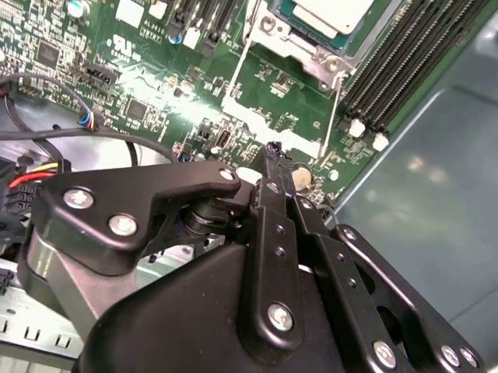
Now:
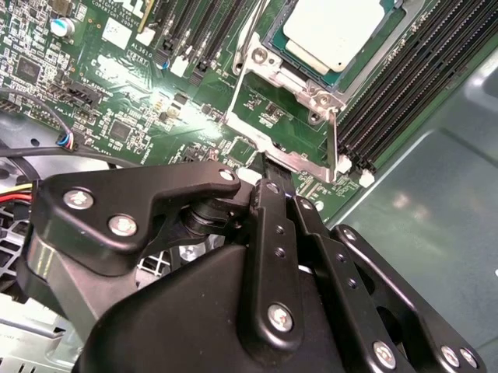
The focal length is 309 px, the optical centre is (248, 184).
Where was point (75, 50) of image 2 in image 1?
[91, 32]
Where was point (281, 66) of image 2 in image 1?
[290, 33]
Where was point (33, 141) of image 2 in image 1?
[54, 126]
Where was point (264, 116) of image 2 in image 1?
[276, 85]
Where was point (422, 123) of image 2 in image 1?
[433, 83]
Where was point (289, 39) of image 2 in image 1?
[296, 4]
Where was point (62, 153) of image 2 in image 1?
[84, 134]
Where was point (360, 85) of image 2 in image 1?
[369, 48]
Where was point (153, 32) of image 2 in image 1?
[165, 5]
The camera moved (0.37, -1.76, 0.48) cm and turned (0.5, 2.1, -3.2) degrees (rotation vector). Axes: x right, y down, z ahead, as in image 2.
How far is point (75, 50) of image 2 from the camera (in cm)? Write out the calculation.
Match in image 1: (91, 32)
Lens distortion: small
With the camera's turn undone = (91, 32) rotated by (-0.5, -2.1, 3.2) degrees = (86, 24)
Disparity in y = 24 − 50 = -26 px
Pixels from centre = 24 − 184 = -160 px
Depth = (focal length × move down − pixels from centre × move ahead) / disparity = (309 × (-1.76) − (-160) × 0.48) / (-26) = (-543.84 − (-76.8)) / (-26) = -467.04 / (-26) = 18.0 cm
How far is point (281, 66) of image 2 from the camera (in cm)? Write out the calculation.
Match in image 1: (290, 33)
Lens distortion: small
With the camera's turn undone = (290, 33) rotated by (-0.5, -2.1, 3.2) degrees = (287, 39)
Disparity in y = 39 − 66 = -27 px
Pixels from centre = 39 − 184 = -145 px
Depth = (focal length × move down − pixels from centre × move ahead) / disparity = (309 × (-1.76) − (-145) × 0.48) / (-27) = (-543.84 − (-69.6)) / (-27) = -474.24 / (-27) = 17.6 cm
